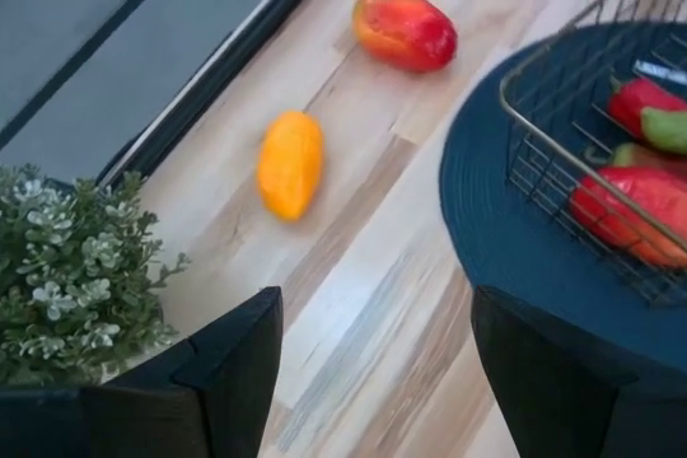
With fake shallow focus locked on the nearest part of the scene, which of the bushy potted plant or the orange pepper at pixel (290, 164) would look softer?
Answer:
the orange pepper
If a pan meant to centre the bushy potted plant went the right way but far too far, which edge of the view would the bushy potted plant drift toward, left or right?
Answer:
right
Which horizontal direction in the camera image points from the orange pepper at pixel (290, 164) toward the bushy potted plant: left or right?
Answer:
left
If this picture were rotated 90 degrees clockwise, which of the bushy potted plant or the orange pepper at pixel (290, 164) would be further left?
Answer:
the bushy potted plant
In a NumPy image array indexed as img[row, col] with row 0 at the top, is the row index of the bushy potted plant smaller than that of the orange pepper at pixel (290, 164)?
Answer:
no
